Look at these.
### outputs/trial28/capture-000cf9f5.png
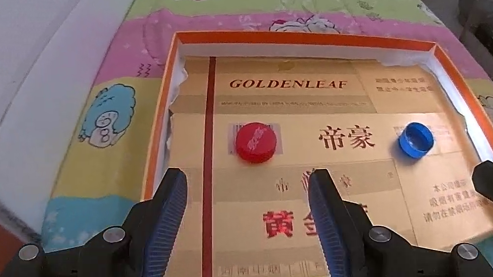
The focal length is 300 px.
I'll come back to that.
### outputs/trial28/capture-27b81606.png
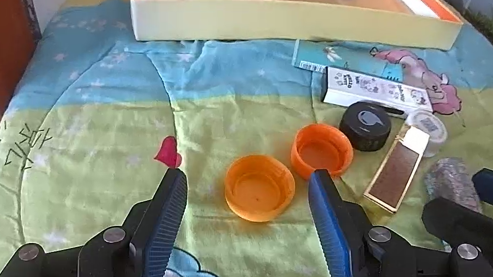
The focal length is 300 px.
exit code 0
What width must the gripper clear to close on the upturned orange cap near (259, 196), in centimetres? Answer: Around 3.2 cm.
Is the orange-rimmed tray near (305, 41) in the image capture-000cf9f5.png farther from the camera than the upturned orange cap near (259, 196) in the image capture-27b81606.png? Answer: Yes.
